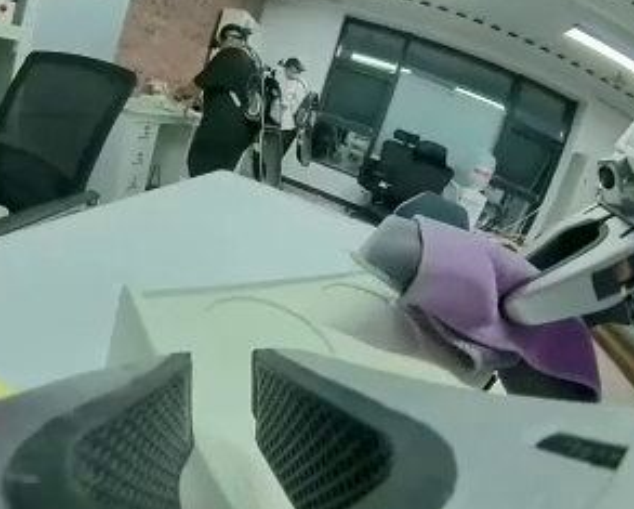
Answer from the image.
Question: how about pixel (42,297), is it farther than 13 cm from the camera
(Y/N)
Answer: Y

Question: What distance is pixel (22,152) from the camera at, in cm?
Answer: About 65.2 cm from the camera.

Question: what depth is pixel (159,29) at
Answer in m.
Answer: About 2.173 m from the camera.

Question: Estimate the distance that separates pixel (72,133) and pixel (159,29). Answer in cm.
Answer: That's roughly 232.8 cm.

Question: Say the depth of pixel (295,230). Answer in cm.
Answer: It's 62.3 cm away.

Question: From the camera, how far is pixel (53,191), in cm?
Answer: Somewhere near 66.4 cm.

